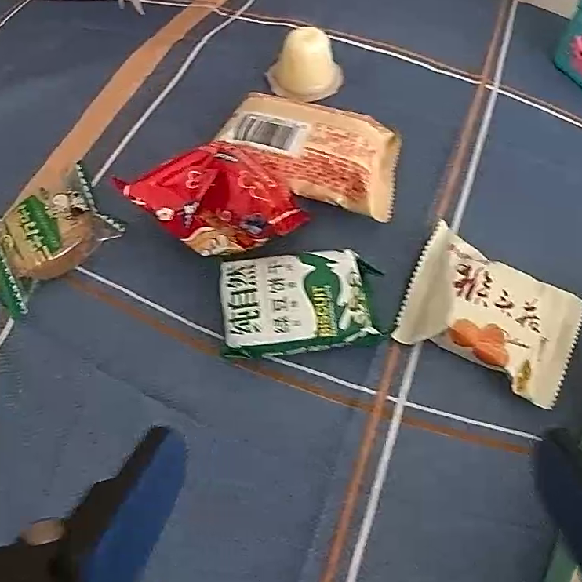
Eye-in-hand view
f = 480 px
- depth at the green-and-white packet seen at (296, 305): 8.0 inches
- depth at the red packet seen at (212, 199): 7.7 inches
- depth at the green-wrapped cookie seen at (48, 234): 8.1 inches
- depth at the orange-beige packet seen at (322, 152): 9.0 inches
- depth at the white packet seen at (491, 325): 8.6 inches
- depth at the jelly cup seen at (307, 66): 10.5 inches
